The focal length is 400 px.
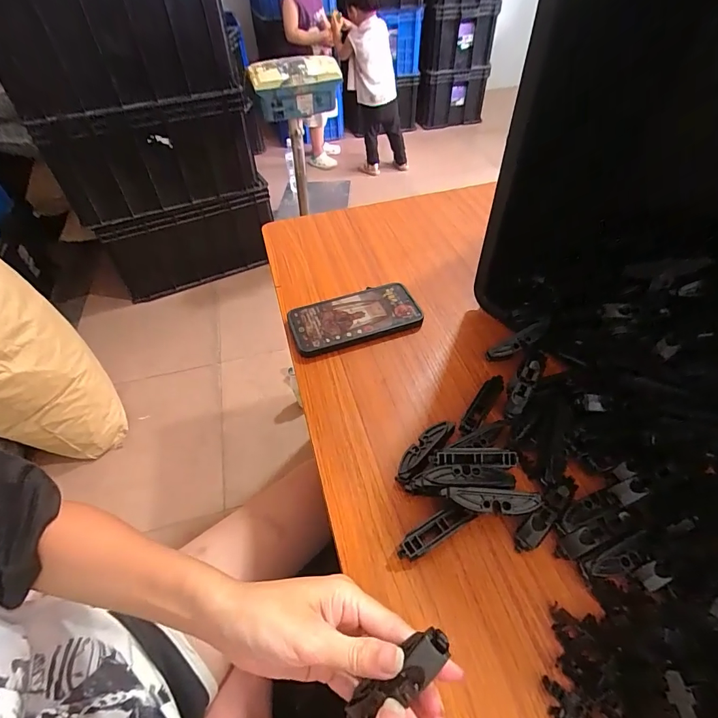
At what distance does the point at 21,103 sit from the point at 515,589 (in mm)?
1524

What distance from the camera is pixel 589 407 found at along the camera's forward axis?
1.224 feet

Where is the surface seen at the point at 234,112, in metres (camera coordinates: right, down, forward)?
(-0.415, -0.823, 1.336)

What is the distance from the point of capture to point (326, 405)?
42.4 centimetres

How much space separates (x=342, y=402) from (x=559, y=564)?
23.7 centimetres

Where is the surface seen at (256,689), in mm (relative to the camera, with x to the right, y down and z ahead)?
(-118, 381, 462)

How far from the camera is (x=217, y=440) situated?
1.15 metres

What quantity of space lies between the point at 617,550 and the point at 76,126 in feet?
4.98

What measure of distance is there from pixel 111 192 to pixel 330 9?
5.757 ft

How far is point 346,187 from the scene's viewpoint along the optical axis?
1999 millimetres

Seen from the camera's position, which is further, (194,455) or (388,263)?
(194,455)

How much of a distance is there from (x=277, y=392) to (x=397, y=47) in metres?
2.02

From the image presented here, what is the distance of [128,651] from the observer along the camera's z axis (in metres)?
0.40

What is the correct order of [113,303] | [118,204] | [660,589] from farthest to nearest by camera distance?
[113,303] → [118,204] → [660,589]

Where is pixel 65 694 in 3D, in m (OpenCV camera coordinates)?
(-0.249, 0.285, 0.340)

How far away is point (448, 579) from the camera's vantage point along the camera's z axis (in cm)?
31.1

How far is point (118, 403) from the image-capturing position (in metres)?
1.15

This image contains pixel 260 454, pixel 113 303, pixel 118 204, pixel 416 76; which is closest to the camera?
pixel 260 454

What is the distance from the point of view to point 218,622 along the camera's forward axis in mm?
234

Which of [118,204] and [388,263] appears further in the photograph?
[118,204]

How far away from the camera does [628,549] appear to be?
1.002ft

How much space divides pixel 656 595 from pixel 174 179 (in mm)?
1580

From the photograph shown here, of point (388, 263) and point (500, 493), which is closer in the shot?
point (500, 493)
